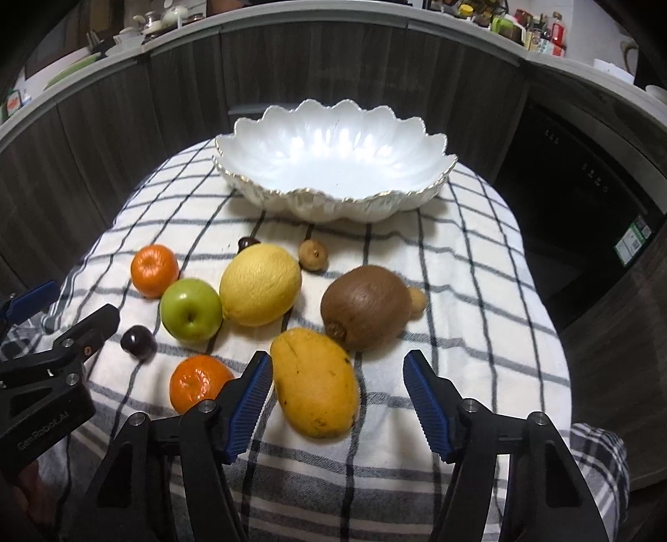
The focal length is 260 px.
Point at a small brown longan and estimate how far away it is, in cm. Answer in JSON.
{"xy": [313, 254], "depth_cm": 21.1}
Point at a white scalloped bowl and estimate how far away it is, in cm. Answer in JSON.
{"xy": [318, 162], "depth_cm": 33.1}
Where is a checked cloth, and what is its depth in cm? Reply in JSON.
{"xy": [485, 332], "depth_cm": 19.5}
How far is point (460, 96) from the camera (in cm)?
55.6
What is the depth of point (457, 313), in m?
0.20
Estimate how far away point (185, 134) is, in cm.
79.3
